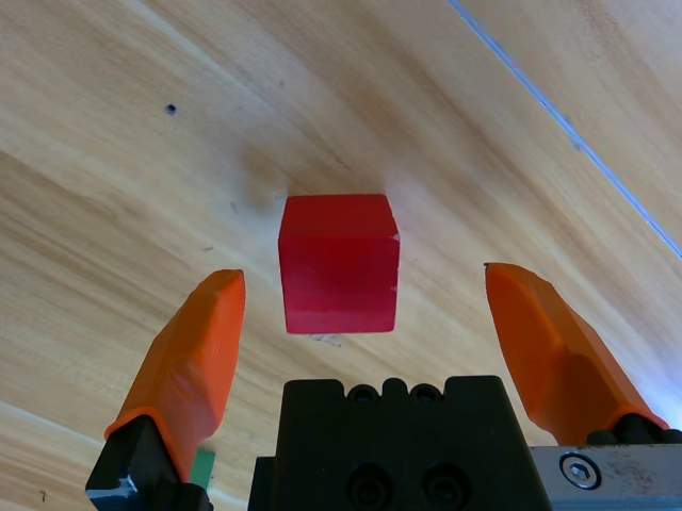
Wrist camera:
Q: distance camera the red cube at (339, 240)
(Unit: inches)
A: 5.3
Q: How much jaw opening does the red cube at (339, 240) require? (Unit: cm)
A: 3.9
